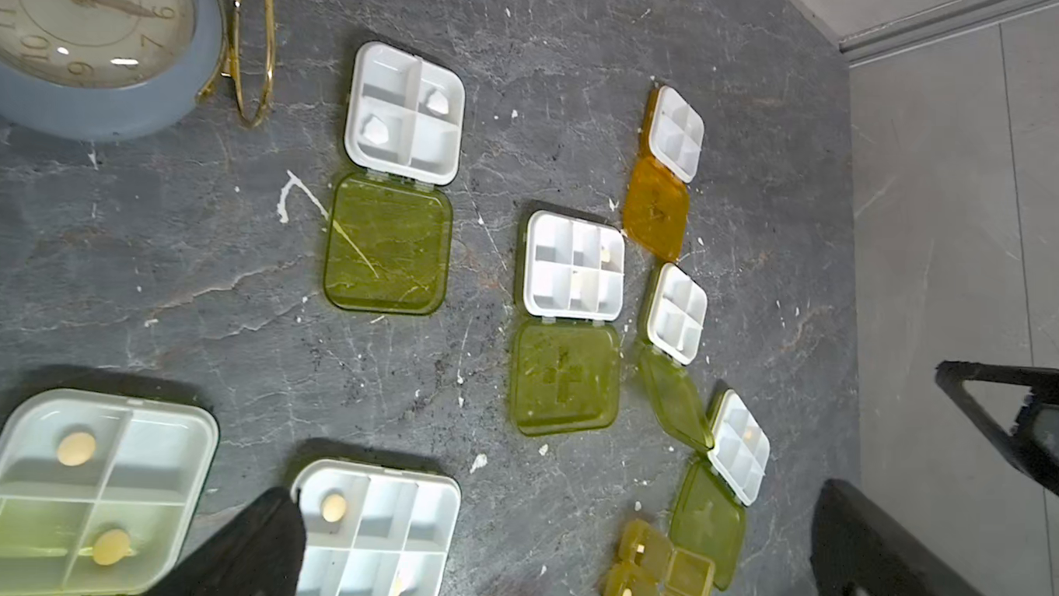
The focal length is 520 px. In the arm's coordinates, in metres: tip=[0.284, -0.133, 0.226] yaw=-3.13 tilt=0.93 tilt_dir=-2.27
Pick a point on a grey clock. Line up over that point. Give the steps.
Grey clock: pixel (62, 4)
Spot straight below the gripper: (268, 403)
Offset right in the picture ≈ -0.088 m
Offset up in the picture ≈ 0.138 m
Picture right, in the arm's axes = (cos(yaw), sin(yaw)) = (cos(-3.13), sin(-3.13)) = (-1.000, -0.012)
Picture up, in the arm's axes = (-sin(yaw), cos(yaw)) = (0.012, -1.000)
Move = offset right × picture right + offset up × picture up = -0.088 × (-1.000, -0.012) + 0.138 × (0.012, -1.000) = (0.090, -0.137) m
New position = tip + move = (0.284, -0.133) + (0.090, -0.137) = (0.374, -0.270) m
Distance to move = √(0.090² + (-0.137)²) = 0.164 m
Lined up before moving (within 0.02 m)? 0.164 ≥ 0.02, so no
